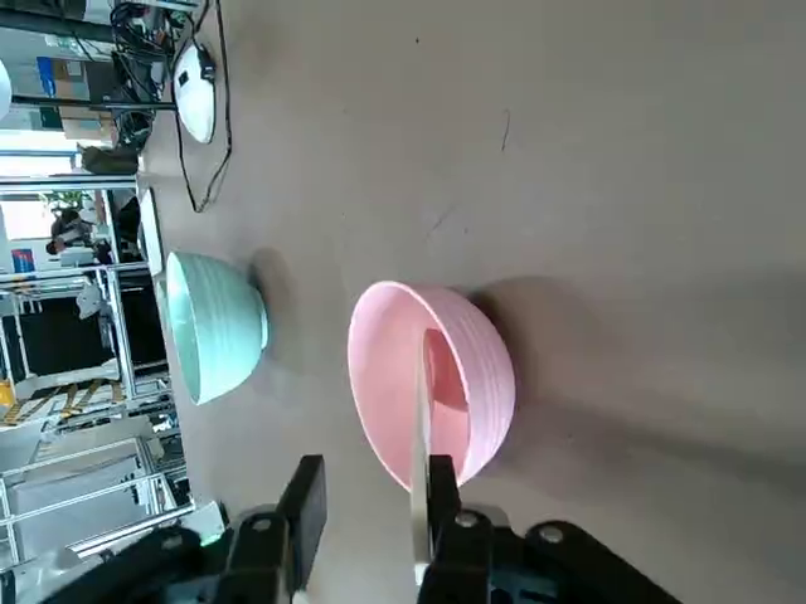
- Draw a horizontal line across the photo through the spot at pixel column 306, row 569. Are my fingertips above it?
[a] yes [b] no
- [a]
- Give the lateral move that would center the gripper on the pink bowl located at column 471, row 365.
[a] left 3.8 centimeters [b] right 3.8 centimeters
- [b]
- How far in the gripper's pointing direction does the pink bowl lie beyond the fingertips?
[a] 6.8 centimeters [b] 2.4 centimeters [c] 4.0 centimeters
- [a]
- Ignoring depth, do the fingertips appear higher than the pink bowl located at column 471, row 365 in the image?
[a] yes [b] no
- [b]
